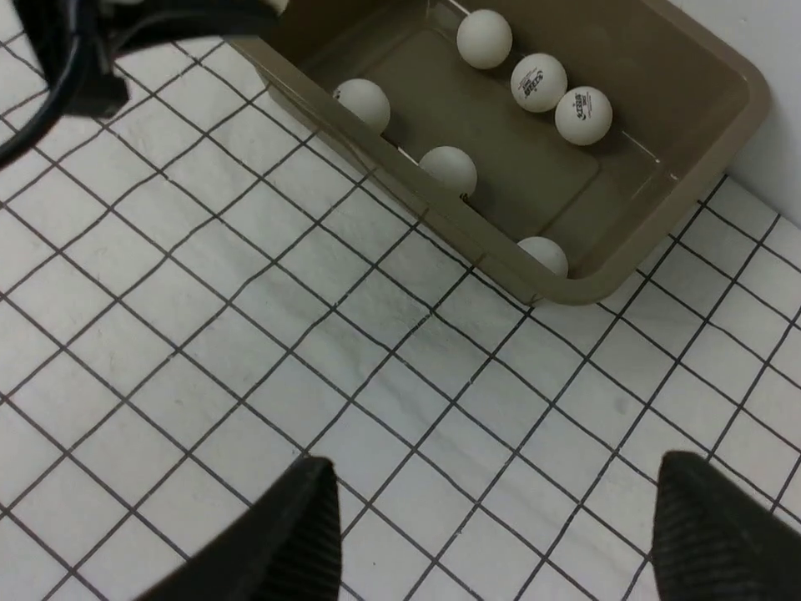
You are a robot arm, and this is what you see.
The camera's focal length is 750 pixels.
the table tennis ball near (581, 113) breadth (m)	0.039
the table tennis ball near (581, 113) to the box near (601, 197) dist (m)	0.060
